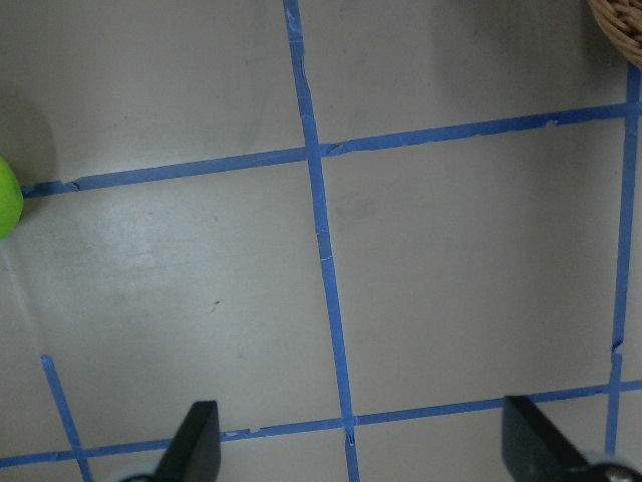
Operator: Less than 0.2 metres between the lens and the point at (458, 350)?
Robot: no
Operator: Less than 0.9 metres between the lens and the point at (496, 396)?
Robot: yes
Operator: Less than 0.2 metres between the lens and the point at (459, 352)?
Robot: no
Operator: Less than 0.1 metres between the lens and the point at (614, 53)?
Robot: no
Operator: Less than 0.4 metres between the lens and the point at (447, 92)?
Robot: yes
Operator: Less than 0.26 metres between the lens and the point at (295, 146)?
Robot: no
